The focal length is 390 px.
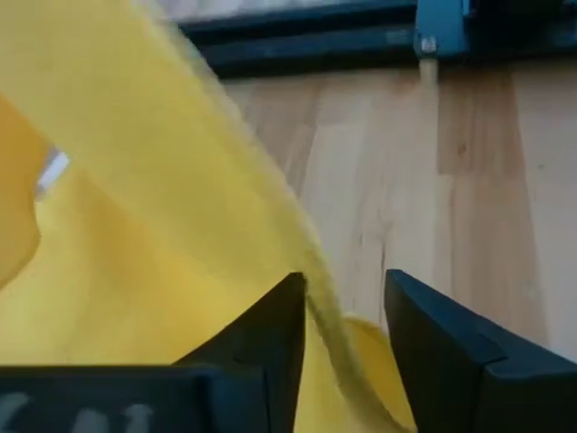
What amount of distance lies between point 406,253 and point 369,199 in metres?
0.039

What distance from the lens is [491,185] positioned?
0.189m

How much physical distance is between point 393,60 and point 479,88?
6.2 centimetres

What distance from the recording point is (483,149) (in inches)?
8.05

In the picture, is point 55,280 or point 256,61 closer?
point 55,280

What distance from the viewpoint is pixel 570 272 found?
15.3 centimetres

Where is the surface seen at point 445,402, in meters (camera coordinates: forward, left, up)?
(0.068, -0.028, -0.033)

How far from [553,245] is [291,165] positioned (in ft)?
0.467

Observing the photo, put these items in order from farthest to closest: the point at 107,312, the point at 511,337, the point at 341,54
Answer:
the point at 341,54 → the point at 107,312 → the point at 511,337

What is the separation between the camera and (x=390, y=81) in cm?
26.2

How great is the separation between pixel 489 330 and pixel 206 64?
0.305m

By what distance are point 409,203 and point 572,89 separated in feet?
0.401

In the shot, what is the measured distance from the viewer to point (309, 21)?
308 mm

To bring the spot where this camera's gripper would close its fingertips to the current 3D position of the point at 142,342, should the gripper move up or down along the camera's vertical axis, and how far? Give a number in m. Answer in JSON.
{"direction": "down", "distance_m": 0.036}

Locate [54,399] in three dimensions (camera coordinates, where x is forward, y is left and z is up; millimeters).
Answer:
(37, 22, -17)

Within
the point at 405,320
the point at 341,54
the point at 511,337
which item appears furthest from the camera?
the point at 341,54

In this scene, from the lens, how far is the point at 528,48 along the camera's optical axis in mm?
214

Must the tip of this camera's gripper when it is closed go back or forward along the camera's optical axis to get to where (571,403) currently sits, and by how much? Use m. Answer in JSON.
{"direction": "back", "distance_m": 0.070}

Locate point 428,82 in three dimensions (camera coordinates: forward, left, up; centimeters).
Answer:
(24.8, -9.1, 8.7)

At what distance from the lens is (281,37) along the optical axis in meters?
0.320

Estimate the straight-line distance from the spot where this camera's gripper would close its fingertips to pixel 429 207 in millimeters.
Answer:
103

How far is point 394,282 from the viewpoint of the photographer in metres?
0.095

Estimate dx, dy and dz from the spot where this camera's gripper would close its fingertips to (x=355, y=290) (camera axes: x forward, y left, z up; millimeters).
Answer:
(66, -15, -13)

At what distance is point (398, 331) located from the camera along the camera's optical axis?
91 mm

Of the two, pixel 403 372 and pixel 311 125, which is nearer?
pixel 403 372

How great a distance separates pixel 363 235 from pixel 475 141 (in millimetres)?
85
